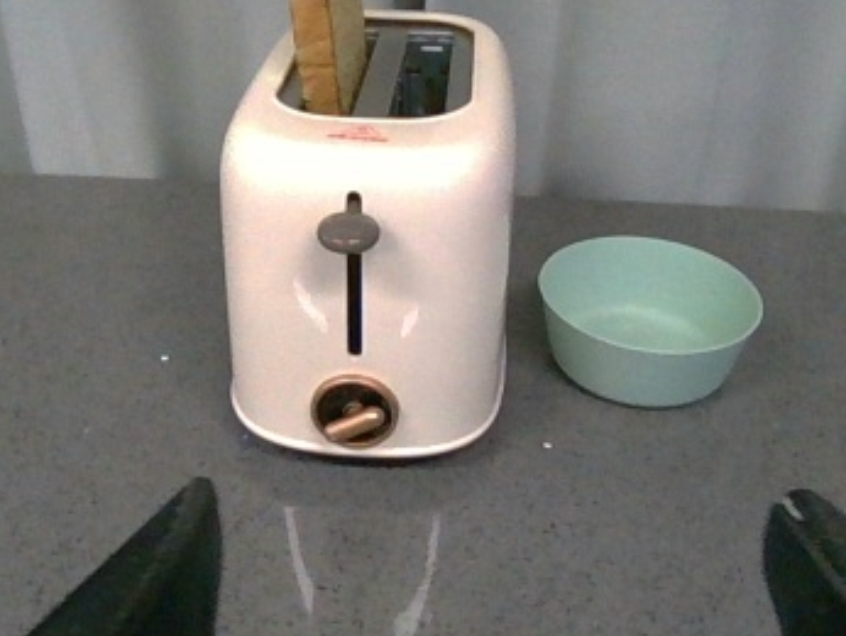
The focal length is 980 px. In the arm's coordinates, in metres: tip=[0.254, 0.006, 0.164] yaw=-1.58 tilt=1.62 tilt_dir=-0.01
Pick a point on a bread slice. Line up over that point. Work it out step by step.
Bread slice: at (326, 3)
Where the gripper would land: below the image
Offset right in the image ≈ -0.040 m
Offset up in the image ≈ 0.356 m
Image right, in the arm's axes = (cos(yaw), sin(yaw)) = (cos(-1.58), sin(-1.58)) = (-0.009, -1.000)
Image up, in the arm's axes = (-sin(yaw), cos(yaw)) = (1.000, -0.009)
Move = offset right * image right + offset up * image up = -0.040 * (-0.009, -1.000) + 0.356 * (1.000, -0.009) = (0.356, 0.037) m
Goal = tip + move = (0.254, 0.006) + (0.356, 0.037) = (0.610, 0.043) m
Length of the move = sqrt(0.356^2 + 0.037^2) = 0.358 m
Lined up to begin with (within 0.02 m)? 0.358 >= 0.02, so no
